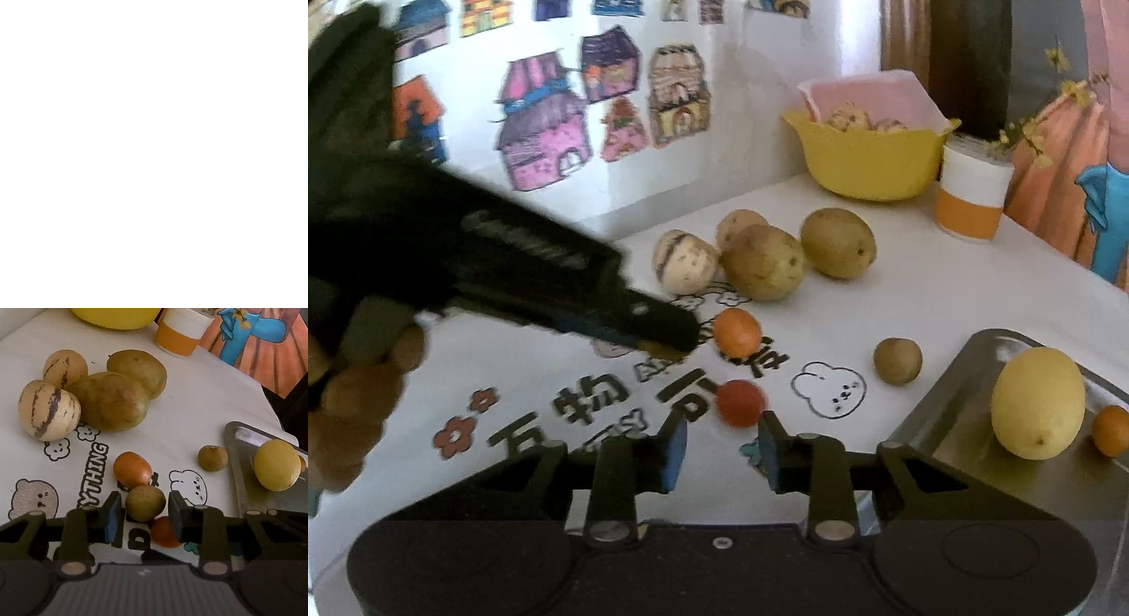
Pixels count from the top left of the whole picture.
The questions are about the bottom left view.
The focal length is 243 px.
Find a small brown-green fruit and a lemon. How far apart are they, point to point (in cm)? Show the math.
Small brown-green fruit: pixel (145, 503), depth ≈ 15.3 cm
Lemon: pixel (276, 465), depth ≈ 22.8 cm
Difference across the image ≈ 14.0 cm
Depth difference = 22.8 - 15.3 = 7.5 cm
Distance = √(difference across the image² + depth difference²) = √(14.0² + 7.5²) = 15.9 cm
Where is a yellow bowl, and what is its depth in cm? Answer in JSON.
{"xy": [116, 308], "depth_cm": 32.2}
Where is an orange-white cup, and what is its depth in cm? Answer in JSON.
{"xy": [183, 326], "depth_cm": 36.9}
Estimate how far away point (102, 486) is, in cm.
17.6
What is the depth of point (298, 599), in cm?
4.0
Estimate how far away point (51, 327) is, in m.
0.314
